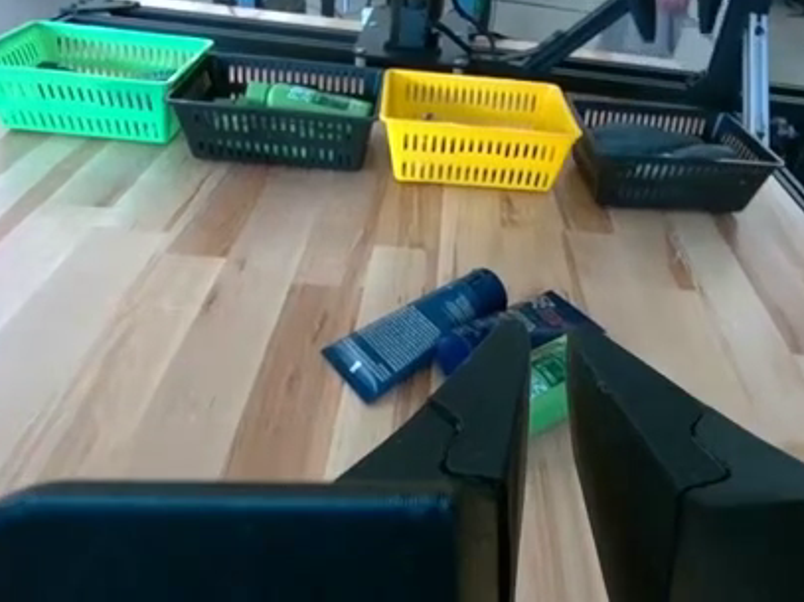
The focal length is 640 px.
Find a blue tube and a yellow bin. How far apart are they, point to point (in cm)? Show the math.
Blue tube: at (386, 352), depth ≈ 33.7 cm
Yellow bin: at (481, 131), depth ≈ 48.1 cm
Offset across the image ≈ 15.1 cm
Depth offset = 48.1 - 33.7 = 14.4 cm
Total distance = √(offset across the image² + depth offset²) = √(15.1² + 14.4²) = 20.9 cm
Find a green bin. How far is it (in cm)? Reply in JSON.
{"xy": [95, 95], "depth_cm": 47.7}
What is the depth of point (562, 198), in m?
0.526
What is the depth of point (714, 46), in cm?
73.1
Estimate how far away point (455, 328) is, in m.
0.343
